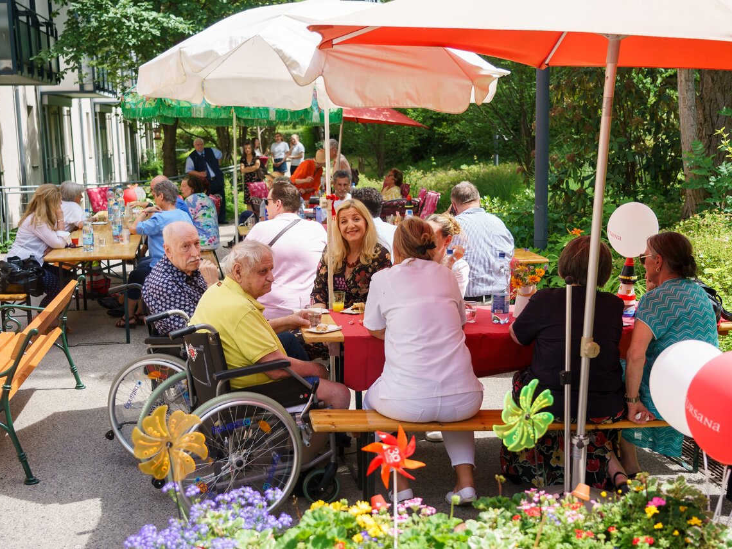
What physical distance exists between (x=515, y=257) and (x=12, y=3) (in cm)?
1208

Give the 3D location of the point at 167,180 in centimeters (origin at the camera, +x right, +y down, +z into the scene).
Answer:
(-199, -94, 805)

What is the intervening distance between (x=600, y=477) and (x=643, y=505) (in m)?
1.54

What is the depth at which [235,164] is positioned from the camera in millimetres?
8118

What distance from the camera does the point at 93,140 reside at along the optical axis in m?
29.0

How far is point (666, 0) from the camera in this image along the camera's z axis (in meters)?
2.49

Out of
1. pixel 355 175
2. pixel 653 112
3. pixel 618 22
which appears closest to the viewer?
pixel 618 22

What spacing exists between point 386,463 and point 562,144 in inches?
332

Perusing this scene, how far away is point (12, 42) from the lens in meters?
14.1

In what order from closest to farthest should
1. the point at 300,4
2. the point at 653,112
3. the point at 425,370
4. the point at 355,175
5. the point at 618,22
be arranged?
the point at 618,22
the point at 425,370
the point at 300,4
the point at 653,112
the point at 355,175

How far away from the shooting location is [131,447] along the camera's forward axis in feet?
15.2

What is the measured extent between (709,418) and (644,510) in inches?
16.0

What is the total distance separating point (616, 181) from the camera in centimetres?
987

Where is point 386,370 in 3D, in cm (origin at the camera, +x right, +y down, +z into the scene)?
(10, 48, 400)

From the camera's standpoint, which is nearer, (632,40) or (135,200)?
(632,40)

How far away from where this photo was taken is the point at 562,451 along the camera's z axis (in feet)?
13.6

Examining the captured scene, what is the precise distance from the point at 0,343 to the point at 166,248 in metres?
1.45

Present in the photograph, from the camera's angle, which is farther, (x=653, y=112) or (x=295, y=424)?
(x=653, y=112)

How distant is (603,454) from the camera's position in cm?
414

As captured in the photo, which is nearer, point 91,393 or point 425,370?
point 425,370

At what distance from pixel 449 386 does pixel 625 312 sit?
141cm

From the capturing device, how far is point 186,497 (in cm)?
376

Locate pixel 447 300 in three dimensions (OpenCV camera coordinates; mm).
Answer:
(393, 124, 3903)
